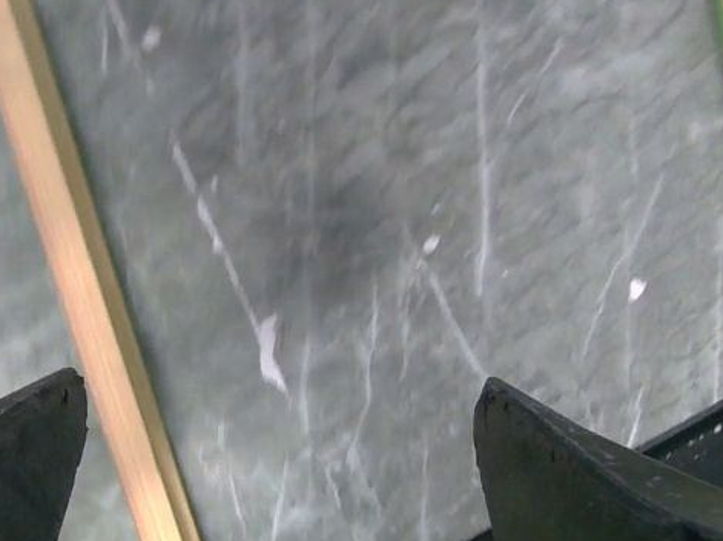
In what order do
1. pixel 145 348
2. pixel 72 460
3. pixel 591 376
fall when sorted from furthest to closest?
1. pixel 591 376
2. pixel 145 348
3. pixel 72 460

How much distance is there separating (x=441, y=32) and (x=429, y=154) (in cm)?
5.2

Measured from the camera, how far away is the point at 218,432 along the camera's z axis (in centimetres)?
27.1

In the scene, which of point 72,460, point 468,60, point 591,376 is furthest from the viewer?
point 591,376

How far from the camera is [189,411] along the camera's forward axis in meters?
0.268

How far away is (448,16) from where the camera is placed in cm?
29.4

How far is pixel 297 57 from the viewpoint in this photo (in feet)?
0.905

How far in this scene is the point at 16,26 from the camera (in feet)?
0.743

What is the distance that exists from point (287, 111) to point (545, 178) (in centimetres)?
12.1

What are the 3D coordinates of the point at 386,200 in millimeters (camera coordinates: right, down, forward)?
(10, -30, 289)

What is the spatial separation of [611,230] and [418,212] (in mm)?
96

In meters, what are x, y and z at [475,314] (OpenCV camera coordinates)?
(0.050, 0.020, 0.303)

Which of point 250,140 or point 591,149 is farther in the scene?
point 591,149

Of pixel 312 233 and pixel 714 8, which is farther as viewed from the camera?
pixel 714 8

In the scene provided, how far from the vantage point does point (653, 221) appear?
32.7cm

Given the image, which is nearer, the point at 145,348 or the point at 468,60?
the point at 145,348

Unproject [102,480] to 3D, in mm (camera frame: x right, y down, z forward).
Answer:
(-106, 86, 258)

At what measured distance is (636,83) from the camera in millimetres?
322

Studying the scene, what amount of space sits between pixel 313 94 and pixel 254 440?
148mm

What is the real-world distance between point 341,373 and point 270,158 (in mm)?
96

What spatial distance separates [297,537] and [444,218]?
15.4cm

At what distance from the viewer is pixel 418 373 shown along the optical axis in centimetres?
29.6

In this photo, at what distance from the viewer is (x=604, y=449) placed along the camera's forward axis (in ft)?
0.337
